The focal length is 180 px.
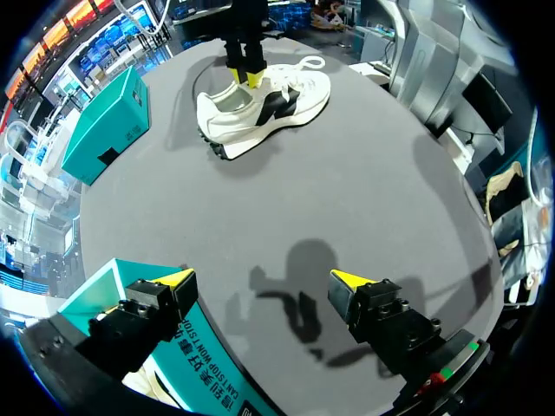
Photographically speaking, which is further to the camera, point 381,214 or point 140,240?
point 140,240

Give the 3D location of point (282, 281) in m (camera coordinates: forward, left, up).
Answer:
(0.245, -0.015, -0.104)

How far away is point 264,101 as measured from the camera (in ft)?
0.835

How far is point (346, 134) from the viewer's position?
314mm

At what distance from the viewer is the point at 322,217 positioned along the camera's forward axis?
26.9 centimetres

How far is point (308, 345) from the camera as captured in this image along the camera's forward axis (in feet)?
0.681

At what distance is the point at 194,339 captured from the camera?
174 millimetres

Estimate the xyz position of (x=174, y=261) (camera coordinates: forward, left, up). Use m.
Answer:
(0.271, 0.164, -0.091)

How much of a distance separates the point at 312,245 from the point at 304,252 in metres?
0.015

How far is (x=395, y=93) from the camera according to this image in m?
0.566

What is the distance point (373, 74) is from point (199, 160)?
1011mm

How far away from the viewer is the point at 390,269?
228 mm

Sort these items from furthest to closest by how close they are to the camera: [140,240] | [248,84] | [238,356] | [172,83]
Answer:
[172,83] > [140,240] > [248,84] > [238,356]

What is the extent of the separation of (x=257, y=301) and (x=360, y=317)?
0.667ft

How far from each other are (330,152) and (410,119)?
0.266 metres

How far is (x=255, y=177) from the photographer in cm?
30.4

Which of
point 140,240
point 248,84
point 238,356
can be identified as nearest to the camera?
point 238,356

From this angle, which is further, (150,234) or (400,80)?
(400,80)

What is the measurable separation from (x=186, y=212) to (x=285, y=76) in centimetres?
29.3

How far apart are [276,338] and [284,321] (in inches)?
1.23

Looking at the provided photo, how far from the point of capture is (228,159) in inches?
12.68

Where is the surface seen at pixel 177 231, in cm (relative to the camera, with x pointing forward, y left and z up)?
(28.7, 16.4, -4.2)

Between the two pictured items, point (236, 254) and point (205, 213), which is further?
point (205, 213)
